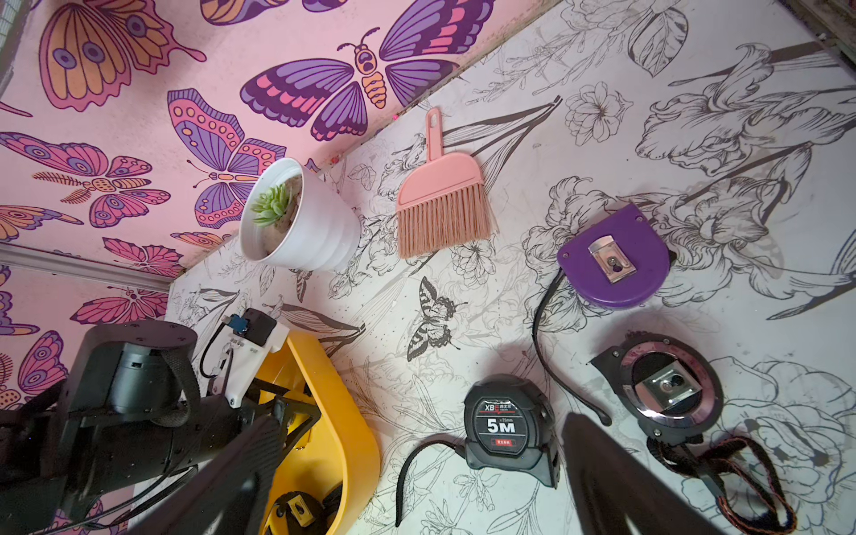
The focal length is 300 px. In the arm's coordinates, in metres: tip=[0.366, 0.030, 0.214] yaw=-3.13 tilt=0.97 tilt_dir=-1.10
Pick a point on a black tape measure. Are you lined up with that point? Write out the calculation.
Black tape measure: at (509, 420)
Going straight down, the gripper lands at: (540, 408)
Gap right in the picture ≈ -0.022 m
Gap up in the picture ≈ -0.009 m
Picture right, in the arm's axes = (cos(yaw), sin(yaw)) = (cos(-3.13), sin(-3.13)) = (-1.000, -0.012)
Picture up, in the arm's axes = (-sin(yaw), cos(yaw)) = (0.012, -1.000)
Move = gap right × picture right + gap up × picture up = -0.022 × (-1.000, -0.012) + (-0.009) × (0.012, -1.000) = (0.022, 0.009) m
Goal = tip + move = (0.366, 0.030) + (0.022, 0.009) = (0.388, 0.039) m
Distance to move = √(0.022² + 0.009²) = 0.024 m
Lined up (within 0.02 m)? 0.024 ≥ 0.02, so no
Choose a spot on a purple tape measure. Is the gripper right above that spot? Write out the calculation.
Purple tape measure: at (613, 262)
Going straight down, the gripper lands at: (540, 408)
Gap right in the picture ≈ 0.065 m
Gap up in the picture ≈ 0.096 m
Picture right, in the arm's axes = (cos(yaw), sin(yaw)) = (cos(-3.13), sin(-3.13)) = (-1.000, -0.012)
Picture up, in the arm's axes = (-sin(yaw), cos(yaw)) = (0.012, -1.000)
Move = gap right × picture right + gap up × picture up = 0.065 × (-1.000, -0.012) + 0.096 × (0.012, -1.000) = (-0.064, -0.097) m
Goal = tip + move = (0.366, 0.030) + (-0.064, -0.097) = (0.302, -0.067) m
Distance to move = √((-0.064)² + (-0.097)²) = 0.116 m
Lined up (within 0.02 m)? 0.116 ≥ 0.02, so no
